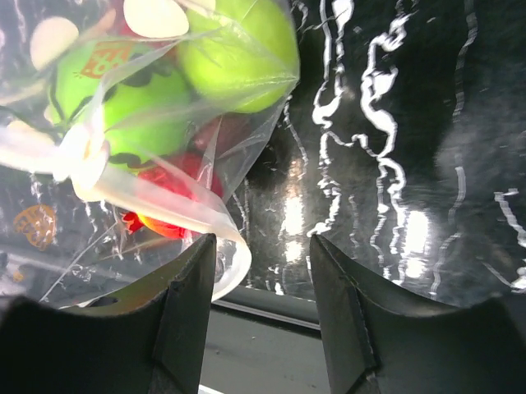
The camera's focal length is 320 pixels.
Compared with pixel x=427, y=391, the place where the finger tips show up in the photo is higher.
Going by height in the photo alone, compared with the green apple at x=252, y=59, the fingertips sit lower.
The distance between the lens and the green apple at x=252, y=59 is 7.9 inches.
